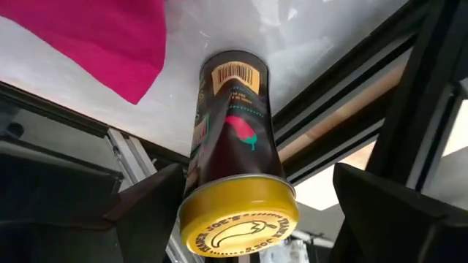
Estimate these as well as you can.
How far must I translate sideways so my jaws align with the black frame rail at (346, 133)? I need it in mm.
Relative to the jaws, the side-to-side position of the black frame rail at (346, 133) is 83mm right.
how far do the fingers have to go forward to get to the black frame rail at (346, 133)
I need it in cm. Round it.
The approach-axis offset between the TCP and the black frame rail at (346, 133) is 9cm.
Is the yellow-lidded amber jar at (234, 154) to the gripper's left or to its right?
Relative to my fingers, the yellow-lidded amber jar at (234, 154) is on my left.
